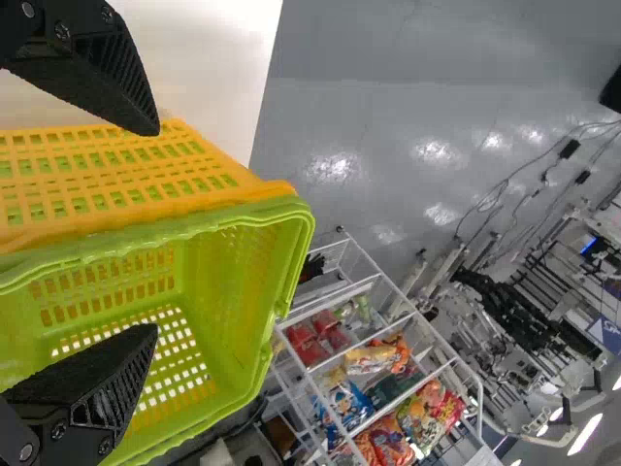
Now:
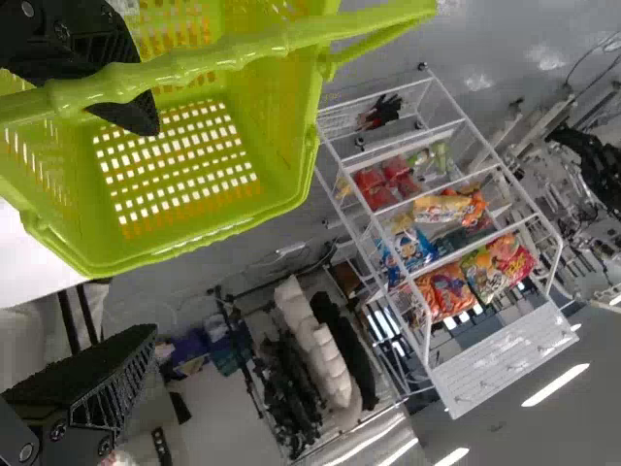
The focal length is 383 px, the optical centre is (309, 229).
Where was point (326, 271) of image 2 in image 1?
[257, 429]
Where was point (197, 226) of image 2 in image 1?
[153, 435]
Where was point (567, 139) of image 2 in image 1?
[467, 280]
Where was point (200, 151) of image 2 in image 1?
[157, 356]
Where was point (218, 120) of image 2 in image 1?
[175, 324]
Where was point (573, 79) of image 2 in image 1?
[461, 232]
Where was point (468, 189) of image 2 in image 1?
[392, 337]
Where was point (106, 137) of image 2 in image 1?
[65, 348]
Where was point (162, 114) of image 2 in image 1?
[123, 321]
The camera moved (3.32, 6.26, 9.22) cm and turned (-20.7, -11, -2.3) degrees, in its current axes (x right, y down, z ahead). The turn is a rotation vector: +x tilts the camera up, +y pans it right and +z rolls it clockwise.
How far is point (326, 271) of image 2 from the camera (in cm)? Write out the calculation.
Match in image 1: (257, 429)
Lens distortion: small
With the camera's turn undone = (257, 429) rotated by (20.7, 11, 2.3) degrees = (329, 273)
Shift in x = 329 - 326 = 3 px, too small to triangulate
Estimated depth ≈ 413.7 cm
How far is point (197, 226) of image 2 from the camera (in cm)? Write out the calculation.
Match in image 1: (153, 435)
Lens distortion: small
With the camera's turn undone = (153, 435) rotated by (20.7, 11, 2.3) degrees = (241, 270)
Shift in x = 241 - 197 = 44 px
Pixels from centre = 241 - 309 = -68 px
Depth = (focal length × move right - pixels from centre × move ahead) / shift = (383 × 3.32 - (-68) × 9.22) / 44 = (1271.56 - (-626.96)) / 44 = 1898.52 / 44 = 43.1 cm
